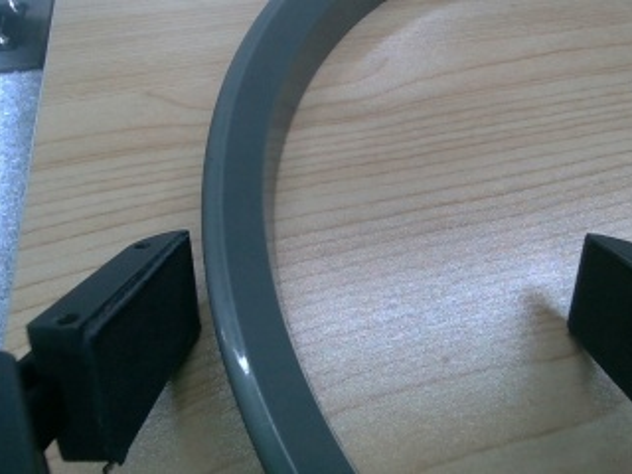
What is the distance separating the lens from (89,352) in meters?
0.06

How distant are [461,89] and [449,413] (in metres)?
0.10

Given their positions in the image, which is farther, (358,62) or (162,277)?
(358,62)

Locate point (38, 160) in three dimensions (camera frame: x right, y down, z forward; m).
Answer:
(-0.079, -0.022, 0.128)

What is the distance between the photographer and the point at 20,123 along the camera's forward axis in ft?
3.21

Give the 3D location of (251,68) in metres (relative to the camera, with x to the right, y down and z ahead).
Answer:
(-0.016, -0.042, 0.107)

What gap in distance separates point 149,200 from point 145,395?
61mm

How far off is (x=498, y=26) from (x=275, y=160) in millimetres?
95

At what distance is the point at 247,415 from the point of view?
0.230ft

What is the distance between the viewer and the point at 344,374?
9.5cm

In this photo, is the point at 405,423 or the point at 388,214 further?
the point at 388,214

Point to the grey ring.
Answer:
(243,245)

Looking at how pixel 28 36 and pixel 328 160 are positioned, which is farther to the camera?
pixel 28 36

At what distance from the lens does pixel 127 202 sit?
0.392ft

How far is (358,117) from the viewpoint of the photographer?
0.13 m

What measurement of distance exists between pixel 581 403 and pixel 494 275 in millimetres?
33

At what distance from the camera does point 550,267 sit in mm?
103

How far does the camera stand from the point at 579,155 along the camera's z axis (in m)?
0.12
